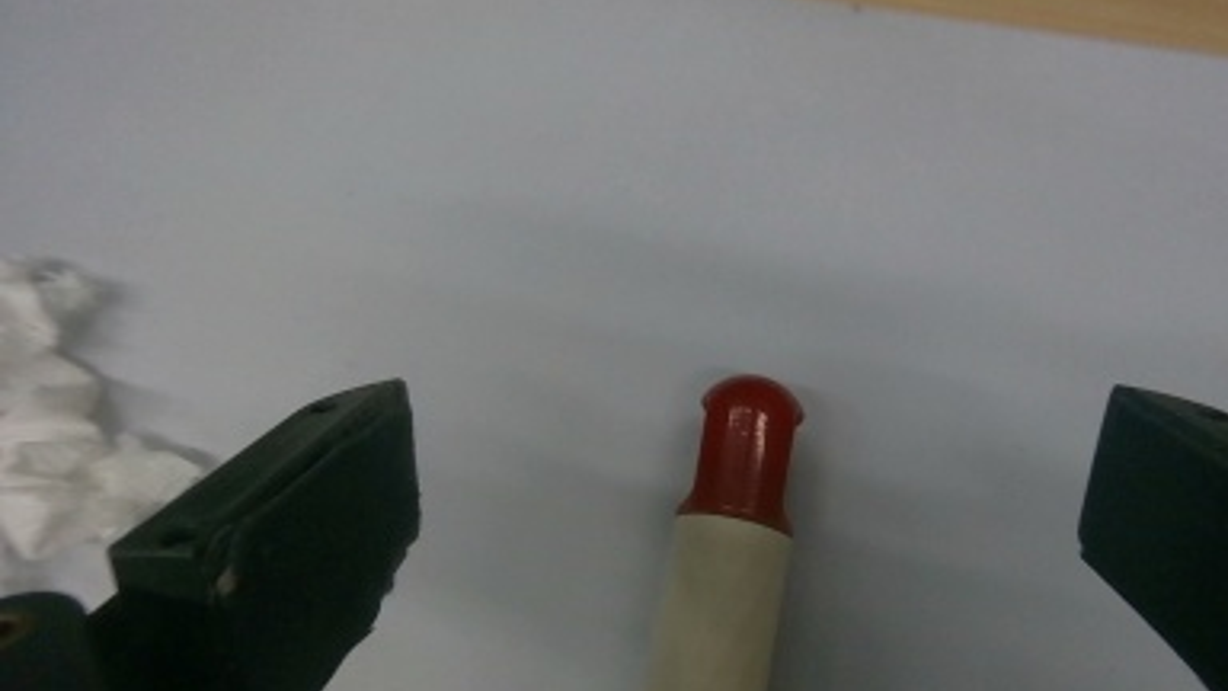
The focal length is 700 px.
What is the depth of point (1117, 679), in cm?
13.4
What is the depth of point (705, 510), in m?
0.13
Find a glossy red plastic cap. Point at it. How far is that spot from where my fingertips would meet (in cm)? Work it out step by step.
Where the fingertips would meet: at (732, 411), depth ≈ 11.2 cm
Glossy red plastic cap: at (756, 414), depth ≈ 13.8 cm
Forward = object depth - fingertip depth = 13.8 - 11.2 = 2.6 cm
Right of the fingertips ≈ 0.7 cm
Down from the fingertips ≈ 0.2 cm
Distance = √(forward² + right² + down²) = √(2.6² + 0.7² + 0.2²) = 2.7 cm
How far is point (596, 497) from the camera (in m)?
0.15
